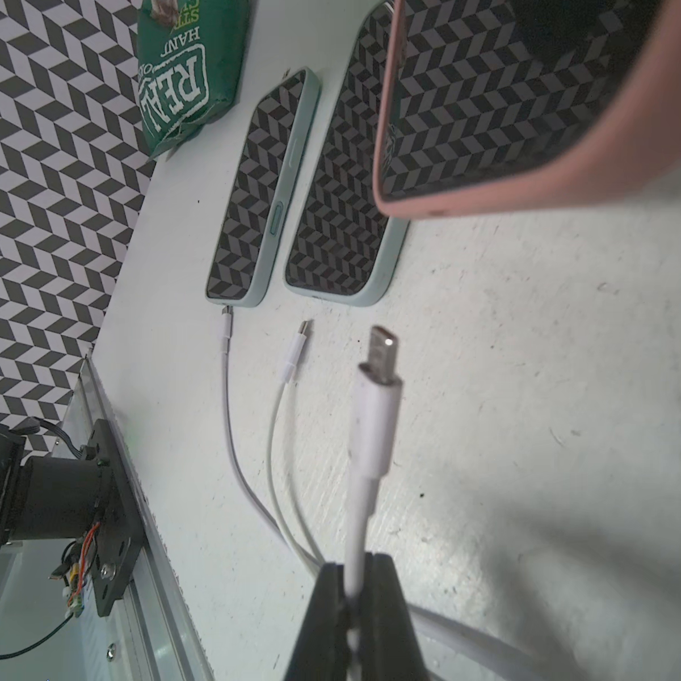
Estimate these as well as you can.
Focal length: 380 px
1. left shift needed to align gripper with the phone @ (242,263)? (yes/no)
yes
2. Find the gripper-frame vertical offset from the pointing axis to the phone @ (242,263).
up: 26 mm
